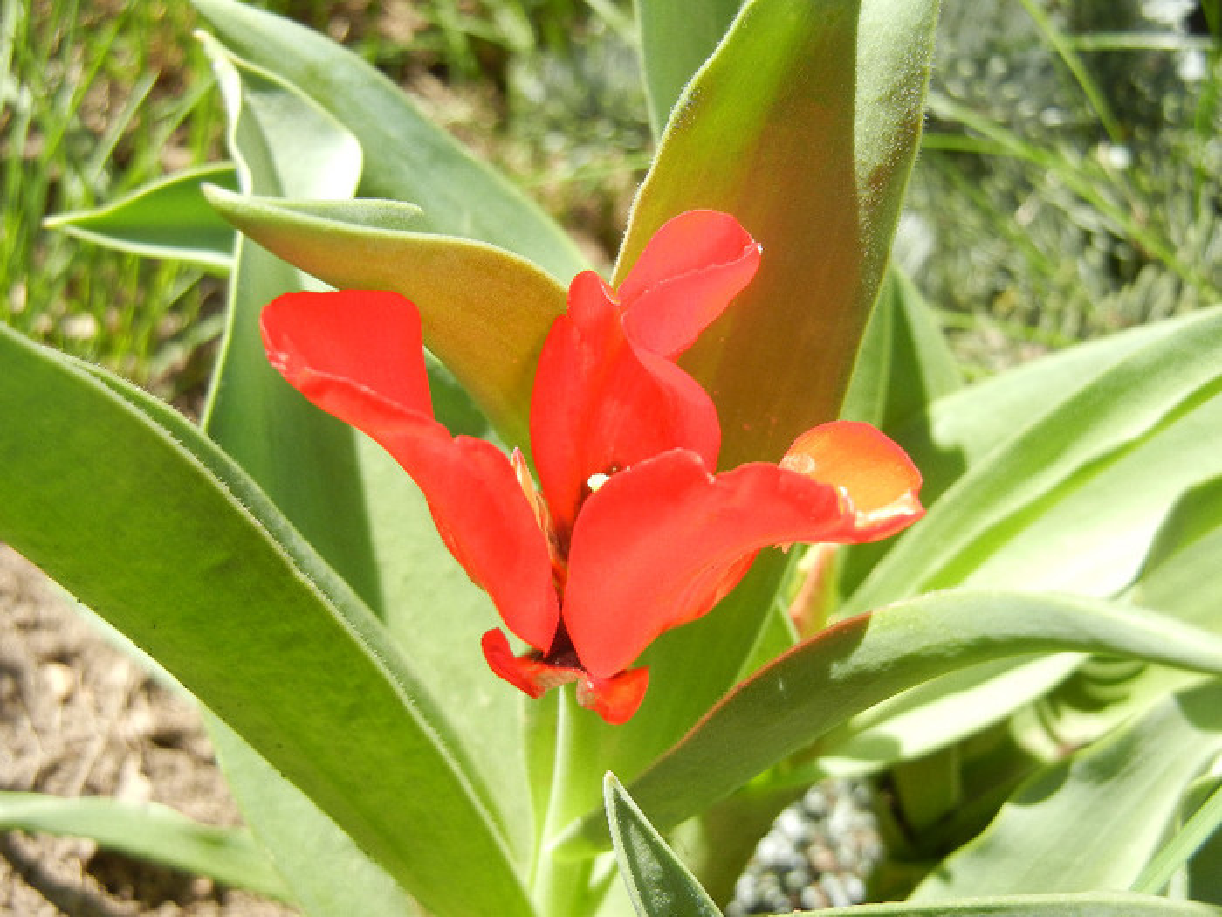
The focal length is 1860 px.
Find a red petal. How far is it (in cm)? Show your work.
Pixel: (402, 421)
Edges: (304, 296), (556, 627)
Span in pixels = √((556 − 304)² + (627 − 296)²) = 416 px
Real span ≈ 5.1 cm
Depth = focal length × real span ÷ span in pixels = 1860 × 5.1 ÷ 416 = 22.8 cm
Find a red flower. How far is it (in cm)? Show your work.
Pixel: (597, 463)
Edges: (273, 364), (912, 521)
Span in pixels = √((912 − 273)² + (521 − 364)²) = 658 px
Real span ≈ 8.2 cm
Depth = focal length × real span ÷ span in pixels = 1860 × 8.2 ÷ 658 = 23.2 cm
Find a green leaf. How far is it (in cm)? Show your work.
Pixel: (358, 468)
Edges: (212, 42), (519, 860)
Span in pixels = √((519 − 212)² + (860 − 42)²) = 874 px
Real span ≈ 14.3 cm
Depth = focal length × real span ÷ span in pixels = 1860 × 14.3 ÷ 874 = 30.4 cm
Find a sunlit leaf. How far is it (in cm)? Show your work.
Pixel: (430, 275)
Edges: (217, 191), (538, 355)
Span in pixels = √((538 − 217)² + (355 − 191)²) = 360 px
Real span ≈ 4.6 cm
Depth = focal length × real span ÷ span in pixels = 1860 × 4.6 ÷ 360 = 23.8 cm
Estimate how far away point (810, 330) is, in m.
0.268
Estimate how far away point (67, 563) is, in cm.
22.6
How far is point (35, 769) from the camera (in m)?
0.386
